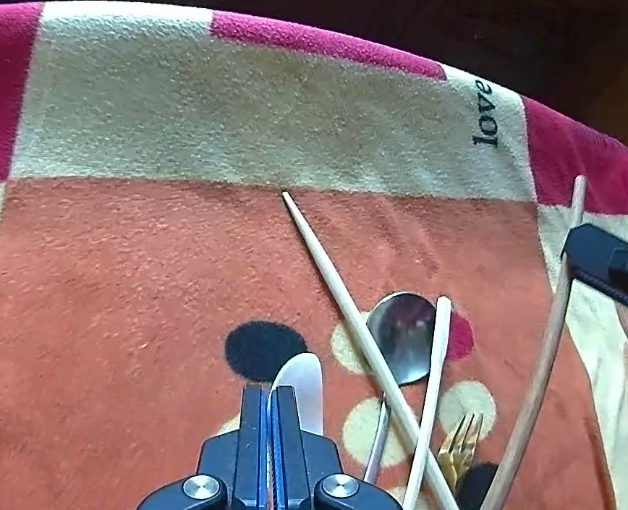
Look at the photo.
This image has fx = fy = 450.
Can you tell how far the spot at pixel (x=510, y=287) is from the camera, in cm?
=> approximately 26.9 cm
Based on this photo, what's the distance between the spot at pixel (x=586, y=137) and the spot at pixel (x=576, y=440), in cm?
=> approximately 28.5 cm
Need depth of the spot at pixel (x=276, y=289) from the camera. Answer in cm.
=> approximately 20.2 cm
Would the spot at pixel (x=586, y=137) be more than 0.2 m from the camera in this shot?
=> yes
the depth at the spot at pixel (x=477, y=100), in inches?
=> approximately 11.8 in
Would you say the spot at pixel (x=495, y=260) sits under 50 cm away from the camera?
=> yes
